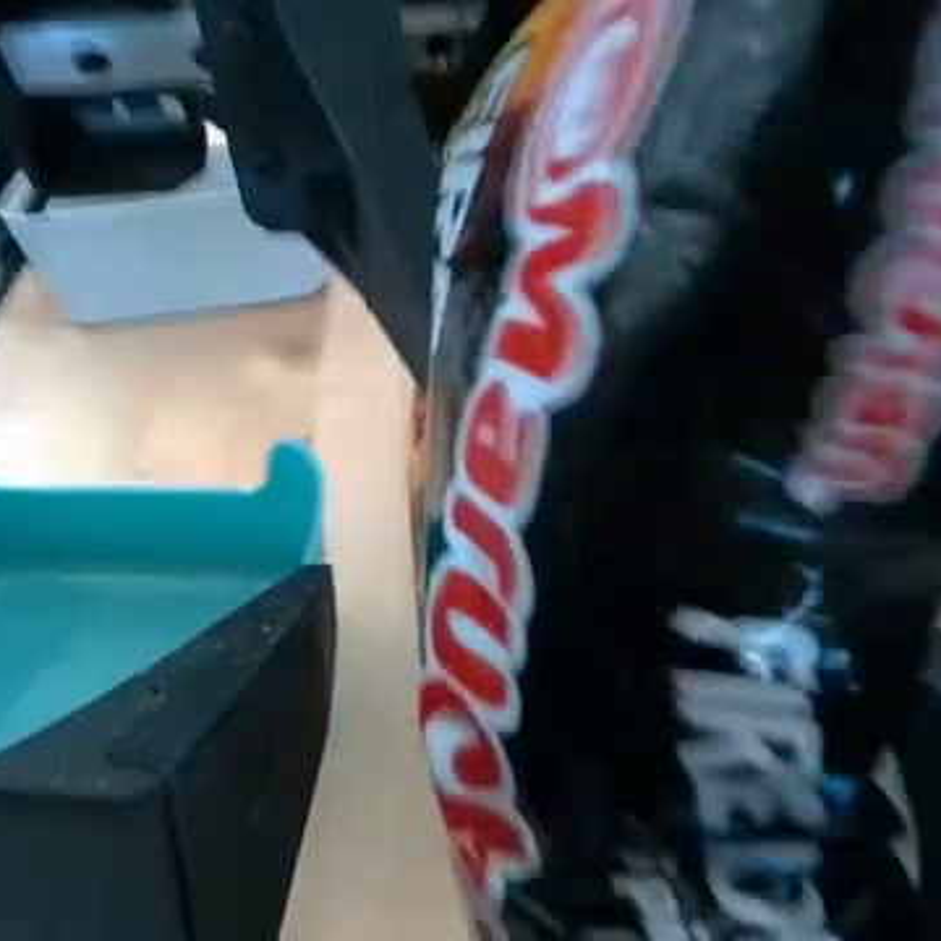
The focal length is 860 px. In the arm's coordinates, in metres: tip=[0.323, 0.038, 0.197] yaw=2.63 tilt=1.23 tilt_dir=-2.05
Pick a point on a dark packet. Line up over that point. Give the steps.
Dark packet: pixel (709, 497)
Where the gripper would land: (527, 618)
Error right in the picture ~ 0.014 m
Error up in the picture ~ -0.022 m (as if seen from straight overhead; perspective puts the point's pixel above the landing spot)
Picture right, in the arm's axes = (cos(yaw), sin(yaw)) = (cos(2.63), sin(2.63)) = (-0.872, 0.490)
Picture up, in the arm's axes = (-sin(yaw), cos(yaw)) = (-0.490, -0.872)
Move = error right * picture right + error up * picture up = 0.014 * (-0.872, 0.490) + (-0.022) * (-0.490, -0.872) = (-0.001, 0.026) m
New position = tip + move = (0.323, 0.038) + (-0.001, 0.026) = (0.322, 0.064) m
Distance to move = sqrt((-0.001)**2 + 0.026**2) = 0.026 m
Already lined up (within 0.02 m)? 0.026 >= 0.02, so no
